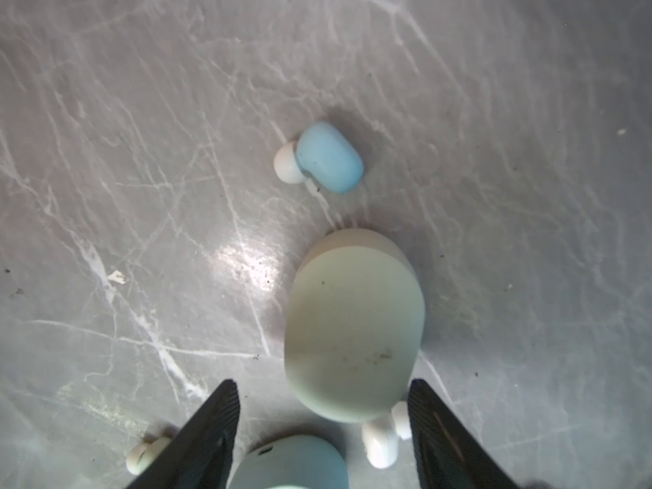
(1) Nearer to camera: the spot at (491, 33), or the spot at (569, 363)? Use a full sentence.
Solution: Looking at the spot at (491, 33) and the spot at (569, 363), what sits nearer the lens is the spot at (491, 33).
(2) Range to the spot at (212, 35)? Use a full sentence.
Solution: From the lens, the spot at (212, 35) is about 83 mm away.
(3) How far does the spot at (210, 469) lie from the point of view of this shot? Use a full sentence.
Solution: The estimated depth of the spot at (210, 469) from the camera is 80 mm.
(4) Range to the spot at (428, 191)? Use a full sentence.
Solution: The spot at (428, 191) lies at roughly 90 mm from the camera.
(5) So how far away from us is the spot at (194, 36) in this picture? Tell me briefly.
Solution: The camera depth at the spot at (194, 36) is 84 mm.
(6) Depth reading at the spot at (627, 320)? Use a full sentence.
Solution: From where the picture was taken, the spot at (627, 320) is about 97 mm away.
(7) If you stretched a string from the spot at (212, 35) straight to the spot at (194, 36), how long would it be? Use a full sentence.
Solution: The 3D distance between the spot at (212, 35) and the spot at (194, 36) comes to 6 mm.
